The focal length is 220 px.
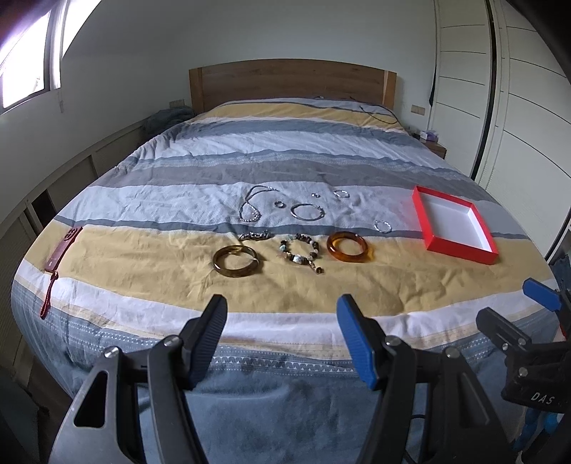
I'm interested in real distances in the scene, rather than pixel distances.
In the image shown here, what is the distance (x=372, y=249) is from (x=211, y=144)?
82.4 centimetres

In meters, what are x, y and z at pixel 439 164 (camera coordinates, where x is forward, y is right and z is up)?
(0.772, 0.721, 0.347)

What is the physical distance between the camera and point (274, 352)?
228 mm

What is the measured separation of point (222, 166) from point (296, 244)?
16.94 inches

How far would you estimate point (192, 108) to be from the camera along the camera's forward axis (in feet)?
5.427

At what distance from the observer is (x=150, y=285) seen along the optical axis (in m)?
0.308

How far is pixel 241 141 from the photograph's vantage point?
856 millimetres

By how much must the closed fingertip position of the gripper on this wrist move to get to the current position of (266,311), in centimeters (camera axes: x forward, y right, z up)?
(14.8, -2.1, -5.9)

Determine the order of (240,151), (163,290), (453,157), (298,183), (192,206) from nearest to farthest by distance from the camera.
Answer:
1. (163,290)
2. (192,206)
3. (298,183)
4. (240,151)
5. (453,157)

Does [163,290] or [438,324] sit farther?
[163,290]

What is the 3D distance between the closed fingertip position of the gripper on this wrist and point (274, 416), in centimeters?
14.7

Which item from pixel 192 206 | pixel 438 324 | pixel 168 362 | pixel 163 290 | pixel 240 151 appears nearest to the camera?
pixel 168 362

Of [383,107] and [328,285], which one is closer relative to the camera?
[328,285]

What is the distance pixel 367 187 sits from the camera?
547 mm

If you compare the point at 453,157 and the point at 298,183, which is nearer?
the point at 298,183

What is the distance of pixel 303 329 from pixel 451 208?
1.763 feet

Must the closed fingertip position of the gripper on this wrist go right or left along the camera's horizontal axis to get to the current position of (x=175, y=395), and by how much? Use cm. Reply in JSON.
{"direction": "left", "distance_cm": 3.2}

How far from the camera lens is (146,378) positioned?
0.058 metres

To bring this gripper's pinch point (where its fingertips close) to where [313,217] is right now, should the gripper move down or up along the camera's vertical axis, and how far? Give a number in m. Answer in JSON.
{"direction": "up", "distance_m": 0.081}

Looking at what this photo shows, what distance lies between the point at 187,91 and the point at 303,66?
108.1cm

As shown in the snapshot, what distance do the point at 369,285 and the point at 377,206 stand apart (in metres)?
0.246

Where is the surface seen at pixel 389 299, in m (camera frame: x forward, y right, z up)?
(0.295, 0.162, -0.089)

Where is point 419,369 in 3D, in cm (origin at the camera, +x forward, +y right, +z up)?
(6.1, 5.2, -4.9)

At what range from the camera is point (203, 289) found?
0.308 meters

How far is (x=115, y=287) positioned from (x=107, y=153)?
155.0 cm

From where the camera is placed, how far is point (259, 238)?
1.298 ft

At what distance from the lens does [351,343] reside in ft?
0.294
